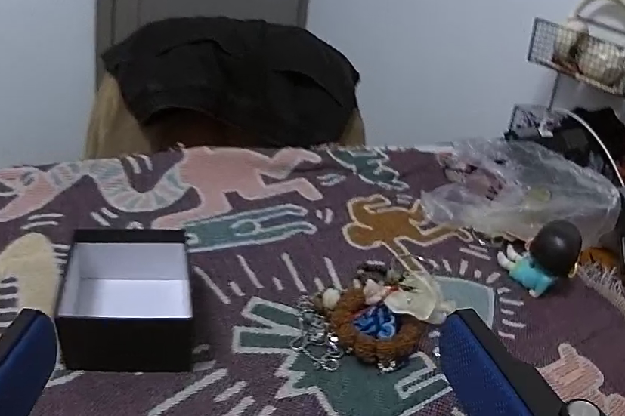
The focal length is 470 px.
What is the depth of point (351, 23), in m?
1.637
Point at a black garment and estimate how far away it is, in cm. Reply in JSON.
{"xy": [276, 83], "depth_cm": 84.7}
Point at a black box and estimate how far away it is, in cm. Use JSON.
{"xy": [125, 284], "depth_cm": 42.0}
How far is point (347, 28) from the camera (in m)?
1.662
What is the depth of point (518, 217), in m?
0.478
